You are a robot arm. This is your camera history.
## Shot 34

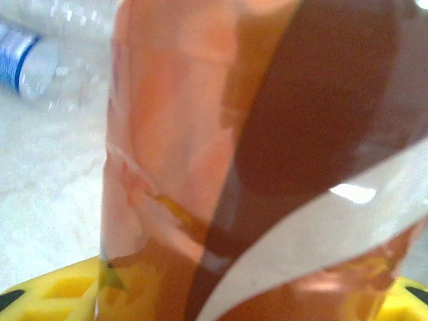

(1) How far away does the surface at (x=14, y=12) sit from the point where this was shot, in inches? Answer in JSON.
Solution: {"value_in": 10.5}
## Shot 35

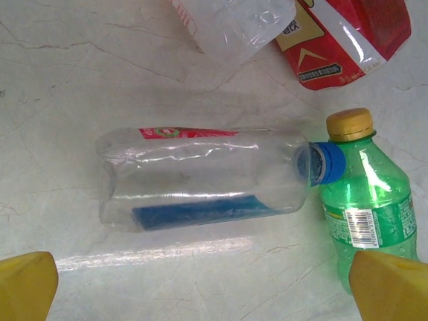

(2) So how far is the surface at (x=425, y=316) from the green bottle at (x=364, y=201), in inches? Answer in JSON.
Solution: {"value_in": 6.0}
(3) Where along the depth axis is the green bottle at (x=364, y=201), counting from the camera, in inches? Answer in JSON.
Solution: {"value_in": 8.1}
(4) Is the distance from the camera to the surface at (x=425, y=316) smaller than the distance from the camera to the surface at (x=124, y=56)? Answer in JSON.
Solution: {"value": true}
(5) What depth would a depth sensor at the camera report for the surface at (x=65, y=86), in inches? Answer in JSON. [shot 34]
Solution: {"value_in": 10.7}
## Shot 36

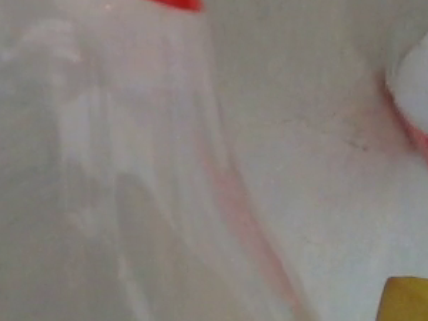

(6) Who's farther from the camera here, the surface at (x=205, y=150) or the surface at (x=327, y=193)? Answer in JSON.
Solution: {"value": "surface at (x=327, y=193)"}
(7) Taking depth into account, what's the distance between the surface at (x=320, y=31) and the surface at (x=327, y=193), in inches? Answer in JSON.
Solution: {"value_in": 1.7}
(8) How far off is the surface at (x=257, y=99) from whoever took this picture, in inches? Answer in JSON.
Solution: {"value_in": 5.1}
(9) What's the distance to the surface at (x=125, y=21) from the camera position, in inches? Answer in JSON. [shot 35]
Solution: {"value_in": 6.8}
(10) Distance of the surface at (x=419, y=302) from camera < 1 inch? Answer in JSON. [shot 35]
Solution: {"value": false}
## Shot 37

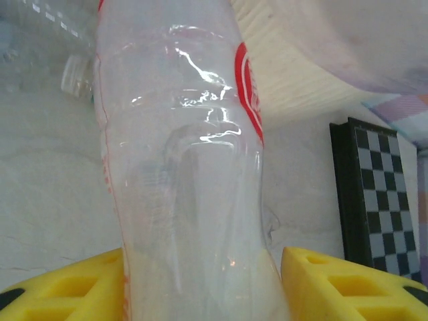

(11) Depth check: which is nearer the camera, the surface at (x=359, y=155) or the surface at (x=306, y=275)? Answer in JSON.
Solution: {"value": "surface at (x=306, y=275)"}
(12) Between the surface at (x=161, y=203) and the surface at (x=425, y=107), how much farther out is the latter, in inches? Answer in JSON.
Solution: {"value_in": 21.5}
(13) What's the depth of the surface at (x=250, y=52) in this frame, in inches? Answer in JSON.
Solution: {"value_in": 10.9}
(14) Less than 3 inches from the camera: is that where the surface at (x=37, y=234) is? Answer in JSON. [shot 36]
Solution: {"value": false}
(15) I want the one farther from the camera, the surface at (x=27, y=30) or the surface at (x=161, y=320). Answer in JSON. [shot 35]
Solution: {"value": "surface at (x=161, y=320)"}
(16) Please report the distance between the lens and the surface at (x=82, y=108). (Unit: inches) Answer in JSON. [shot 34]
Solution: {"value_in": 10.8}
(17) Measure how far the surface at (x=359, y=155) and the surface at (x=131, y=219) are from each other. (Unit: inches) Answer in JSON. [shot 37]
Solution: {"value_in": 20.4}
